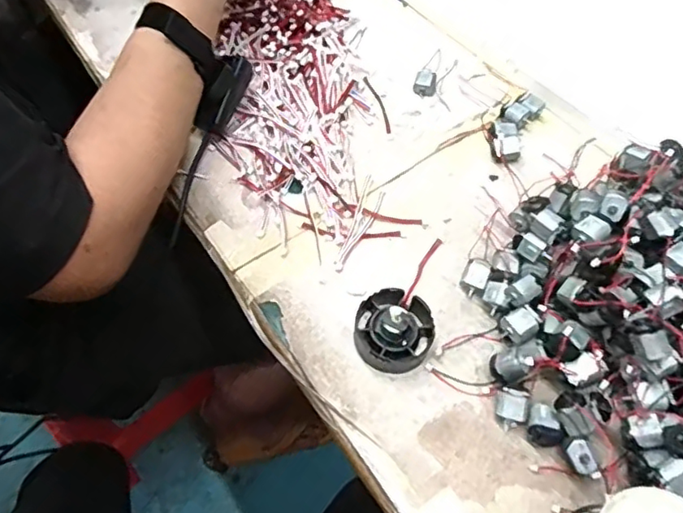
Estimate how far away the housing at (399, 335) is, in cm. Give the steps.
Edges: (392, 287), (392, 374)
Real size ≈ 6.0 cm
Size in pixels = 374 - 287 = 87 px
Focal length ≈ 590 px
Depth = focal length · real size / size in pixels = 590 · 6.0 / 87 = 40.7 cm
